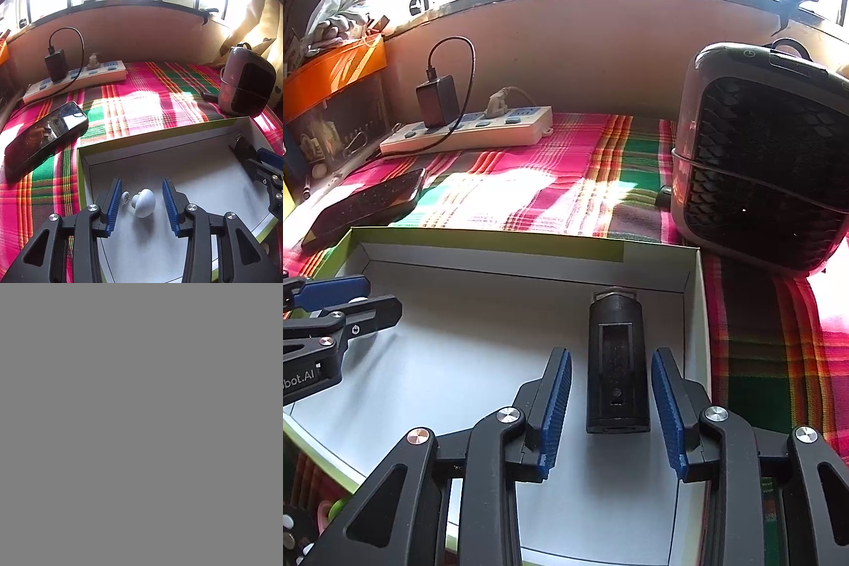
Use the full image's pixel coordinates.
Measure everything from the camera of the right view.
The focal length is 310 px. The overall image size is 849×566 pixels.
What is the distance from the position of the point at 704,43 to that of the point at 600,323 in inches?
16.49

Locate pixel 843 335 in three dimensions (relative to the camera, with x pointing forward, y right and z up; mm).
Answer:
(130, 170, -34)

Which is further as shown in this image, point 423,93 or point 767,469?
point 423,93

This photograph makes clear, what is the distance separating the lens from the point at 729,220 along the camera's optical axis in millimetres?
152

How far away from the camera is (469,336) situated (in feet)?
0.526

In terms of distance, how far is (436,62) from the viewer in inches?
16.02

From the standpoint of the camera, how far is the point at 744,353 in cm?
13.7

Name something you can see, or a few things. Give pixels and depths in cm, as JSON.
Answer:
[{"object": "small grey fan", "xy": [775, 161], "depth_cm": 11.6}]

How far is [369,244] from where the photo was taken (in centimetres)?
19.9

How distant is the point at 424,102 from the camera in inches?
12.63

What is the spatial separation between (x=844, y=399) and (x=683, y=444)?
0.419 feet

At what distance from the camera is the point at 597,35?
0.331 meters

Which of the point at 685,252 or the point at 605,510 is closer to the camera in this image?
the point at 605,510

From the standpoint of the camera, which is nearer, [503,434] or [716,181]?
[503,434]

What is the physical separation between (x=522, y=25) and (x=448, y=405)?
498mm

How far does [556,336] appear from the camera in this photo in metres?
0.155

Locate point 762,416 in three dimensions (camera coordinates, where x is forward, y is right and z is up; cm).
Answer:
(11.3, 9.1, -6.5)

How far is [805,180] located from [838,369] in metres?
0.110
